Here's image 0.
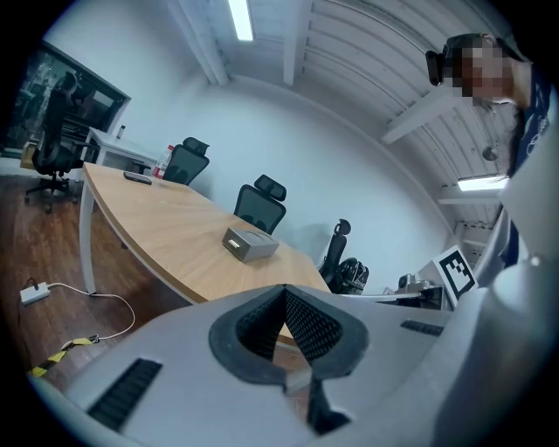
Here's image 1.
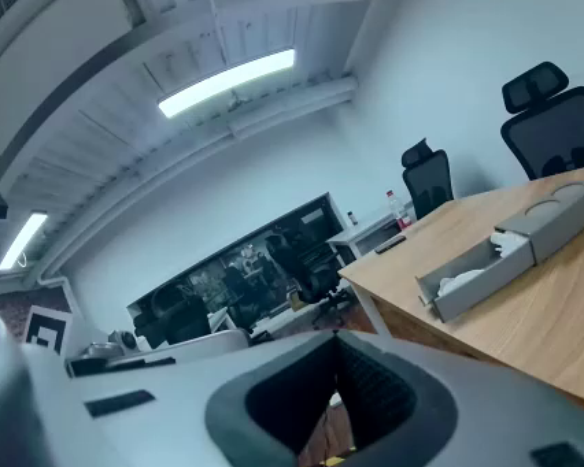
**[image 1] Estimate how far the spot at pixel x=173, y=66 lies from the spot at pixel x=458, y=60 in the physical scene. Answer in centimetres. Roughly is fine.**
245 cm

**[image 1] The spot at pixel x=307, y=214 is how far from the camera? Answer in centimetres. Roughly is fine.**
299 cm

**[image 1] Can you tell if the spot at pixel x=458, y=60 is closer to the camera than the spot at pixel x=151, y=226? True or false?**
True

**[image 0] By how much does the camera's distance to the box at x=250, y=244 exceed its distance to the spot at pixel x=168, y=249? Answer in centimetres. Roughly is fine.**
15 cm

